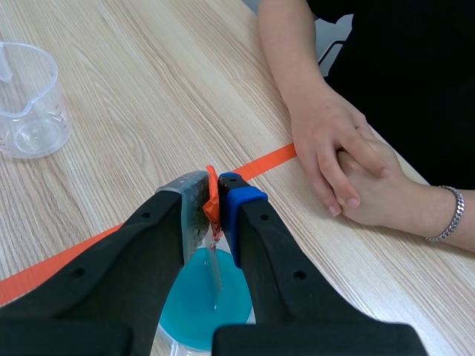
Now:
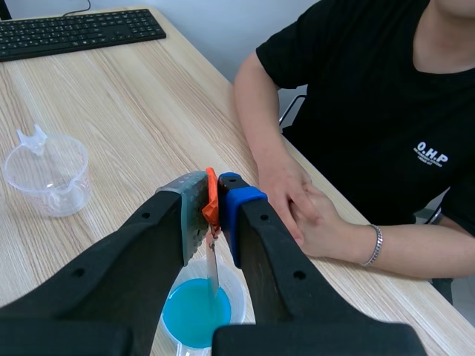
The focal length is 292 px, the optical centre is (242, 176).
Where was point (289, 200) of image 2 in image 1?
[337, 148]
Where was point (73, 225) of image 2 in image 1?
[44, 170]
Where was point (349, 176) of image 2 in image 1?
[404, 130]
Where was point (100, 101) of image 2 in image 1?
[92, 26]
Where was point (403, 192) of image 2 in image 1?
out of view
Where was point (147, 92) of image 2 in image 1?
[151, 18]
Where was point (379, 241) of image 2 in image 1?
[459, 209]
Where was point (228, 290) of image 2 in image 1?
hidden
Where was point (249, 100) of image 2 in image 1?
[280, 27]
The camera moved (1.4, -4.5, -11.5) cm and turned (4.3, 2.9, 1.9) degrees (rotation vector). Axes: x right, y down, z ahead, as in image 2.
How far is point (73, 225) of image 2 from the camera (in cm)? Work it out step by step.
In image 1: (44, 170)
Lens distortion: small
With the camera's turn undone = (44, 170) rotated by (-4.3, -2.9, -1.9) degrees = (21, 199)
Disparity in x = 21 − 73 = -52 px
Pixels from centre = 21 − 242 = -221 px
Depth = (focal length × move right − pixels from centre × move ahead) ÷ disparity = (292 × 1.4 − (-221) × (-11.5)) ÷ (-52) = (408.8 − 2541.5) ÷ (-52) = -2132.7 ÷ (-52) = 41.0 cm
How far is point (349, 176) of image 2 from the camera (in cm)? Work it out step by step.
In image 1: (404, 130)
Lens distortion: small
With the camera's turn undone = (404, 130) rotated by (-4.3, -2.9, -1.9) degrees = (383, 148)
Disparity in x = 383 − 349 = 34 px
Pixels from centre = 383 − 242 = 141 px
Depth = (focal length × move right − pixels from centre × move ahead) ÷ disparity = (292 × 1.4 − 141 × (-11.5)) ÷ 34 = (408.8 − (-1621.5)) ÷ 34 = 2030.3 ÷ 34 = 59.7 cm
